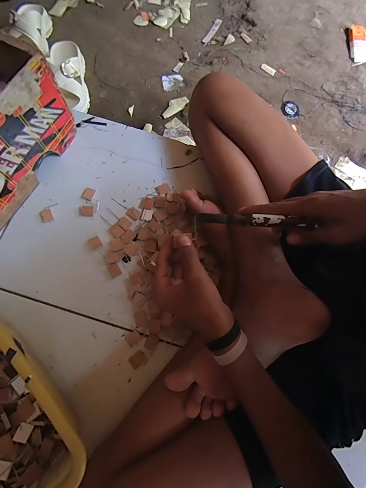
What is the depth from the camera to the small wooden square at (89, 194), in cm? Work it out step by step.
Edges: (91, 188), (85, 200)
Actual span parallel to the image plane ≈ 2.6 cm
Span in pixels = sqrt((91 - 85)^2 + (200 - 188)^2) = 13 px
Focal length ≈ 260 px
Distance from the camera = focal length * actual span / span in pixels = 260 * 2.6 / 13 = 52.0 cm
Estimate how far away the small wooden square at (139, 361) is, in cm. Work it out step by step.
Edges: (130, 364), (145, 354)
Actual span parallel to the image plane ≈ 3.0 cm
Span in pixels = sqrt((145 - 130)^2 + (364 - 354)^2) = 18 px
Distance from the camera = focal length * actual span / span in pixels = 260 * 3.0 / 18 = 43.3 cm
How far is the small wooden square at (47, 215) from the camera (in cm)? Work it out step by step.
Edges: (44, 208), (49, 222)
Actual span parallel to the image plane ≈ 2.7 cm
Span in pixels = sqrt((49 - 44)^2 + (222 - 208)^2) = 15 px
Distance from the camera = focal length * actual span / span in pixels = 260 * 2.7 / 15 = 46.8 cm
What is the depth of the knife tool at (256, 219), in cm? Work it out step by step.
Edges: (196, 216), (317, 224)
Actual span parallel to the image plane ≈ 15.8 cm
Span in pixels = sqrt((317 - 196)^2 + (224 - 216)^2) = 121 px
Distance from the camera = focal length * actual span / span in pixels = 260 * 15.8 / 121 = 34.0 cm
